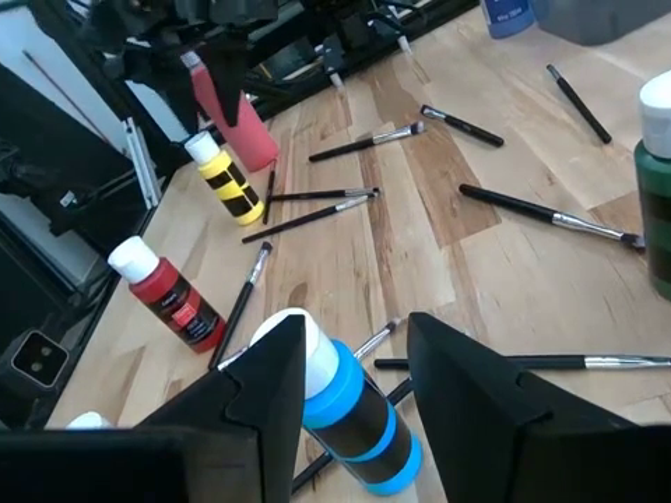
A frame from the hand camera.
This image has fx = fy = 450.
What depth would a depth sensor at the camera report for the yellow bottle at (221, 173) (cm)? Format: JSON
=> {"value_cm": 43.8}
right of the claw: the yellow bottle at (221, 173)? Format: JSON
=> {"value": false}
